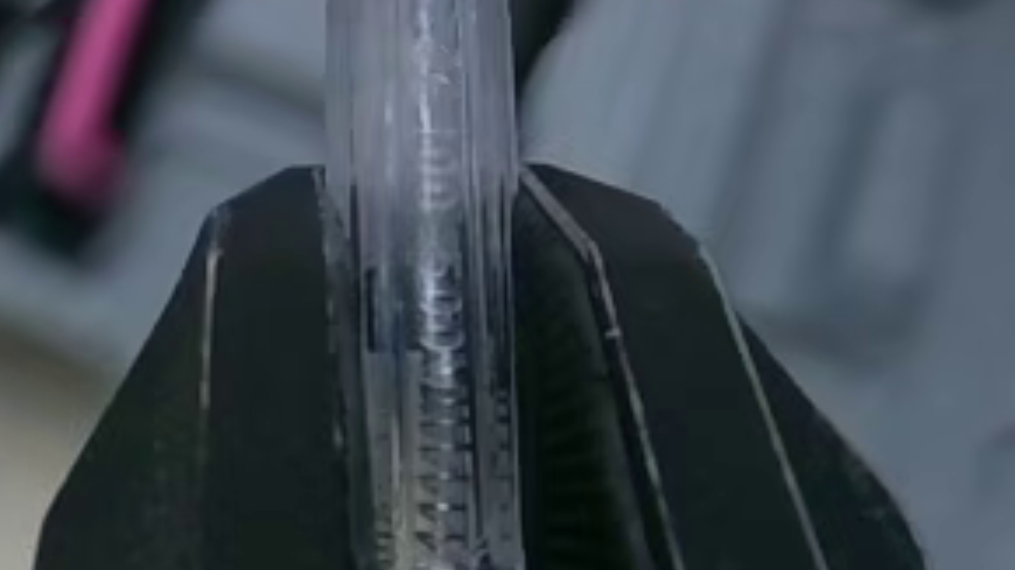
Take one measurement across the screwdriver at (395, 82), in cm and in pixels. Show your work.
Real span ≈ 1.3 cm
Edge pixels: (328, 84), (513, 80)
Apparent span = √((513 − 328)² + (84 − 80)²) = 185 px
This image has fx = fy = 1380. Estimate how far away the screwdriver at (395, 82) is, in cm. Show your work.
Depth = focal length × real span / apparent span = 1380 × 1.3 / 185 = 9.7 cm
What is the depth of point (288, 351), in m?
0.07
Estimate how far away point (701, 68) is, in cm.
16.5
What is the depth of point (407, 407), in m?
0.09
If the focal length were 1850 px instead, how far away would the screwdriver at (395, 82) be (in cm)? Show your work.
Depth = focal length × real span / apparent span = 1850 × 1.3 / 185 = 13.0 cm
